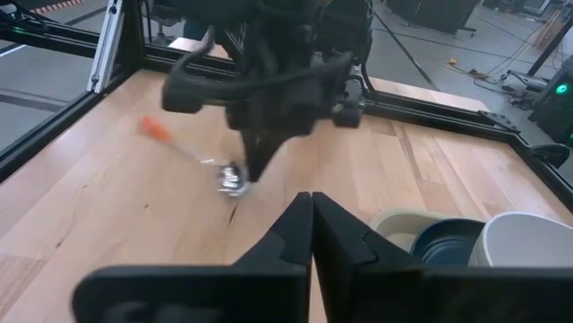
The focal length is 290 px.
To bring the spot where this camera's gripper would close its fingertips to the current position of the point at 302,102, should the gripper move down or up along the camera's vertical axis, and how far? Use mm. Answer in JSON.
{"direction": "up", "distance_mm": 59}

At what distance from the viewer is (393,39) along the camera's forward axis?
4153 mm

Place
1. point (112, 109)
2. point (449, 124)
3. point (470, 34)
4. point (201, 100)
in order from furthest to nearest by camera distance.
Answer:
point (470, 34) → point (449, 124) → point (112, 109) → point (201, 100)

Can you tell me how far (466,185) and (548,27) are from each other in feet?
15.433

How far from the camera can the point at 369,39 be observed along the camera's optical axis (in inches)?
17.98

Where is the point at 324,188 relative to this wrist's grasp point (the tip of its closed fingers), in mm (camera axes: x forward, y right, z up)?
(257, 38, -17)

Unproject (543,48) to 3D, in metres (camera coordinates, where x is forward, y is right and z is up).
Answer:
(3.567, 3.197, 1.381)

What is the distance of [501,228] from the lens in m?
0.259

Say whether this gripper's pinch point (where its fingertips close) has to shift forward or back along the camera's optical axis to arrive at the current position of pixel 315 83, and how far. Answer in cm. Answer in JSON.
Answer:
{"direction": "forward", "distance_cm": 9.9}

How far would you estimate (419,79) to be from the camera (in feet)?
10.227

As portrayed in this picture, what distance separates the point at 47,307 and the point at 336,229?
9.89 inches

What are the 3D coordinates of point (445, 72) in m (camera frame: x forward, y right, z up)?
(3.467, 1.924, 1.060)

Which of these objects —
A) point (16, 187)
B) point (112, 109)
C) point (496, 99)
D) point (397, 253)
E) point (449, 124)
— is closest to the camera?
point (397, 253)

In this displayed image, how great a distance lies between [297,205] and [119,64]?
0.523 m

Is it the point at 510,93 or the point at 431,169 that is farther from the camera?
the point at 510,93

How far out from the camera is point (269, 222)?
310mm

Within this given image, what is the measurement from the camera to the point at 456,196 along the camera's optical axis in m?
0.402

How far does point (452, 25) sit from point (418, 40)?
2.115ft

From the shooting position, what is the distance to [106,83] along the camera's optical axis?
0.454 m

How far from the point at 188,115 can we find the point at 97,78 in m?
0.158

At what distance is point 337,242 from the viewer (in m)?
0.070

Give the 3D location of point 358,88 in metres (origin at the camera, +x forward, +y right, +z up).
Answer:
(0.543, 0.136, 0.135)

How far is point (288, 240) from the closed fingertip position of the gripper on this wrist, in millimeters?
43

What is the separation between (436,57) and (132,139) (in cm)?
434.9

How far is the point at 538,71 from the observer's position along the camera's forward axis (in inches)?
137.81

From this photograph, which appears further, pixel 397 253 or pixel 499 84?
pixel 499 84
